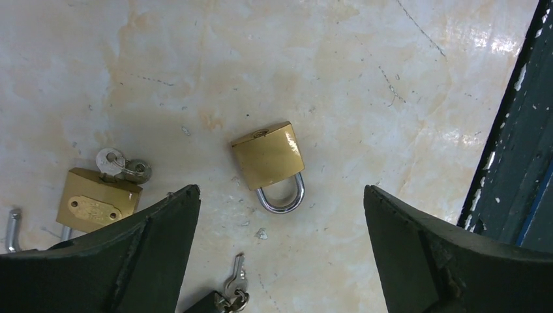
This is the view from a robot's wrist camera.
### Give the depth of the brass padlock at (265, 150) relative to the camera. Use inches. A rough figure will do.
6

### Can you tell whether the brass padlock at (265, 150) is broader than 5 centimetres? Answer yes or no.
no

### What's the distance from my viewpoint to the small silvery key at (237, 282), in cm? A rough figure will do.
20

